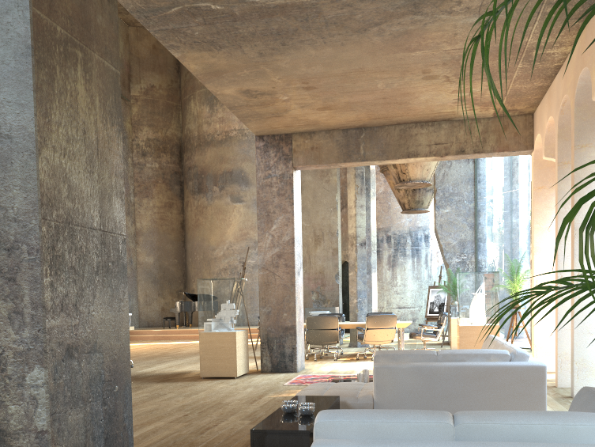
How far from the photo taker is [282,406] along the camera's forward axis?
4.70m

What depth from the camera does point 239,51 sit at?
7.87 metres

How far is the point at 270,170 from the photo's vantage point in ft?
37.9

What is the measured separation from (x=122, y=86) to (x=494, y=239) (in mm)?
32372

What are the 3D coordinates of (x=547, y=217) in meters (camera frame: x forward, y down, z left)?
(10.76, -0.06, -3.74)

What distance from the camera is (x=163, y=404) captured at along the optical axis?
306 inches

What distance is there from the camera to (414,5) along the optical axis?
6.90 metres

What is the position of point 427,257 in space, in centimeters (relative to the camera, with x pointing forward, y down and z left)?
(2444, 120, -449)

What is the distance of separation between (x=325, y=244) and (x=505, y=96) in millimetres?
8884

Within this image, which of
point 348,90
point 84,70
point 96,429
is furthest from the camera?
point 348,90

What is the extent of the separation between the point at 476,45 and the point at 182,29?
6066mm

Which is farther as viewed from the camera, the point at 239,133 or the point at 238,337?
the point at 239,133

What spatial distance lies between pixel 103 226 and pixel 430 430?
9.14 ft

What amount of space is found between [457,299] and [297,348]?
3.91m

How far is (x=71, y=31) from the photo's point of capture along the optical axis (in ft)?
14.2

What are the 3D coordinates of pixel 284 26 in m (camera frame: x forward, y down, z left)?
(7.26, -1.90, 0.13)

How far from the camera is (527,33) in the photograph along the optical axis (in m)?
7.72

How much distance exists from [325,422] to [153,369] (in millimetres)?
10292

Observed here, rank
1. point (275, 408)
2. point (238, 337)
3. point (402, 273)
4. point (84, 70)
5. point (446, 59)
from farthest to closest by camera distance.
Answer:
point (402, 273) → point (238, 337) → point (446, 59) → point (275, 408) → point (84, 70)

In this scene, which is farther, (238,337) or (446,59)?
(238,337)

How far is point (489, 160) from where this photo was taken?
46169 mm

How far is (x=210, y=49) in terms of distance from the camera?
7.78 meters

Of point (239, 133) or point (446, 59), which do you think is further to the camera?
point (239, 133)
